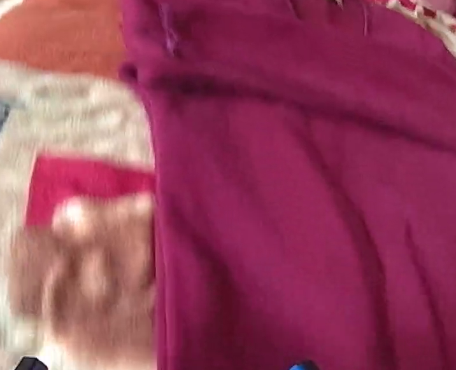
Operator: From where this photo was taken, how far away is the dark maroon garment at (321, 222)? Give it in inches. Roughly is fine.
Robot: Maybe 9 inches.
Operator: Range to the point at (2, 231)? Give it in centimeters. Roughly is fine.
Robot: It's roughly 18 centimeters from the lens.
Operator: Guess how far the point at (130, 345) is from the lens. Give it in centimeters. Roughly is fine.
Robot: Its depth is about 16 centimeters.
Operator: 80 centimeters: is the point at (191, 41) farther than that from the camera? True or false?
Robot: False.
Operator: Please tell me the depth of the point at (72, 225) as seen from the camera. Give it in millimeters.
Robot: Around 192 millimeters.
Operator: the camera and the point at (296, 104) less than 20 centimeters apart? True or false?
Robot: False.
